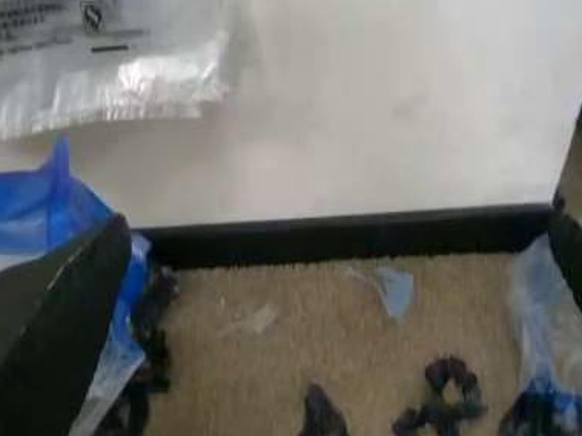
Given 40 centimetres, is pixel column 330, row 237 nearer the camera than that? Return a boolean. False
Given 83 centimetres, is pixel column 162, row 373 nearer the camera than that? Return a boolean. True
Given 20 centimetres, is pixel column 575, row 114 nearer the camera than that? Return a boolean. False
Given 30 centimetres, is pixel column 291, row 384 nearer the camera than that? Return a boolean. False
